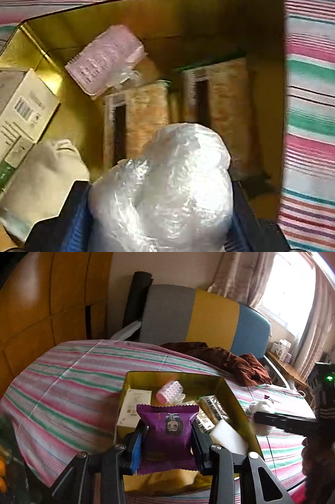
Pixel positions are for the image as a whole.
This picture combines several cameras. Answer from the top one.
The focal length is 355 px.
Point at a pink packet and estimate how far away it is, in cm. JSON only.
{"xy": [106, 56], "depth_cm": 30.6}
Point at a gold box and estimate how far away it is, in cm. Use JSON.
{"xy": [222, 21], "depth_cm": 29.0}
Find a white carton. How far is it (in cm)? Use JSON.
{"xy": [14, 120], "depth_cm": 29.0}
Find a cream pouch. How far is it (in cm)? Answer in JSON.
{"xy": [48, 183], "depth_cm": 22.6}
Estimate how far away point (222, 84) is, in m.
0.252
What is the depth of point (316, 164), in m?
0.214
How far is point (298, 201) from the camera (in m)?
0.205
